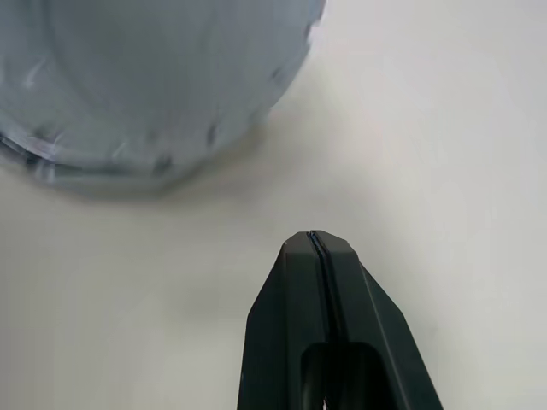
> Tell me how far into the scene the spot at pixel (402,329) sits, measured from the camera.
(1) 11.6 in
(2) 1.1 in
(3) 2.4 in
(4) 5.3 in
3
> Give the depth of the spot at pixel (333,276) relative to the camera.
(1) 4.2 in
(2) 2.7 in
2
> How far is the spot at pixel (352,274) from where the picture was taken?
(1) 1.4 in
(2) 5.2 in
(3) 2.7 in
3
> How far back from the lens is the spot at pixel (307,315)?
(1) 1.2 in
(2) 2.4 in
2
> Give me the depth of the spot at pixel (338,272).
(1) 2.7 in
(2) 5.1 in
1
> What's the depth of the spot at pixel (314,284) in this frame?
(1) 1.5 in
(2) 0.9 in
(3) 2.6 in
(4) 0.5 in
3
